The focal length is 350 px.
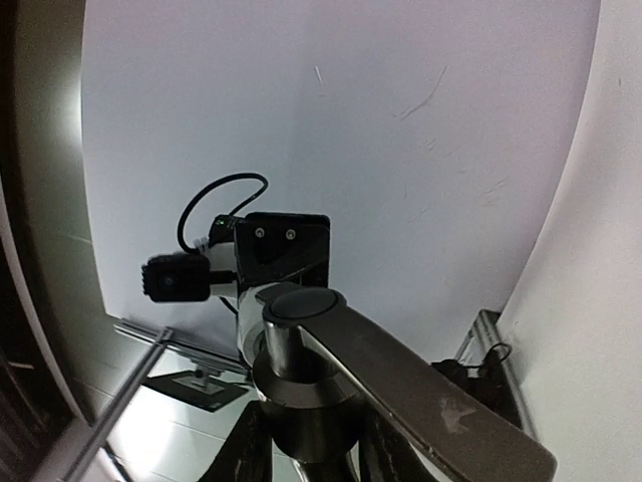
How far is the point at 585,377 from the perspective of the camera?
33.2 centimetres

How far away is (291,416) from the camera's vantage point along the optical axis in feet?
0.260

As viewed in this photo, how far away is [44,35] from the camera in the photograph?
835 mm

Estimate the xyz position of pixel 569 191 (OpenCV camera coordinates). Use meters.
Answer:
(0.423, -0.084, 0.462)

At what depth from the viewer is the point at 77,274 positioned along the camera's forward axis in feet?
4.268

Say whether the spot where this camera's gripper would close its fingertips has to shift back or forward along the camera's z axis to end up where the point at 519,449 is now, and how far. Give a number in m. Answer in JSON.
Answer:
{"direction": "back", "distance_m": 0.040}

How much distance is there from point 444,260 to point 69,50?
1316mm

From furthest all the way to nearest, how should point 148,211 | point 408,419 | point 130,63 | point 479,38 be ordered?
point 148,211 > point 130,63 > point 479,38 > point 408,419

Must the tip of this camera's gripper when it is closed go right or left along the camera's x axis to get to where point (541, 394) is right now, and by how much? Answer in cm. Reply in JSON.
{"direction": "right", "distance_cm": 34.8}

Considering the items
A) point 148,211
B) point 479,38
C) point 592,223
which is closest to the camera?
point 592,223

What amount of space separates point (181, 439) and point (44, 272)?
49.93 inches

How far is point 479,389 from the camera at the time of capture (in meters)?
0.509

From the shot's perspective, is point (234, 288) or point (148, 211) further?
point (148, 211)

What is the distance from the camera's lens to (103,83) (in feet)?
1.866

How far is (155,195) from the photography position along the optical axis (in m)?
0.664

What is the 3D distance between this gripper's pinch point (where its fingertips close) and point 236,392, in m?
0.889

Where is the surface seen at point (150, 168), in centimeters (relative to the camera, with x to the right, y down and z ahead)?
(-33.1, -14.9, 64.0)

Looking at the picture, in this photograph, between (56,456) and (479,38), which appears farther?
(56,456)

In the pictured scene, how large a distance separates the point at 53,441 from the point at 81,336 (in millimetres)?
1238

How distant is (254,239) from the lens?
0.231m

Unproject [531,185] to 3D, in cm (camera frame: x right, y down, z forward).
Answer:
(38.9, -10.1, 53.0)

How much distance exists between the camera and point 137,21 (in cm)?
50.5

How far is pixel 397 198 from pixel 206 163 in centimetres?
35.7

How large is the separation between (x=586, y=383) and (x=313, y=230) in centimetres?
41.2

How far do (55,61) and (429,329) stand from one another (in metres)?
1.456

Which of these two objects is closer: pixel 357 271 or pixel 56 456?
pixel 357 271

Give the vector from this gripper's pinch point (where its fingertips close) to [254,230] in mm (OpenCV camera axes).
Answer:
(-43, -59, 140)
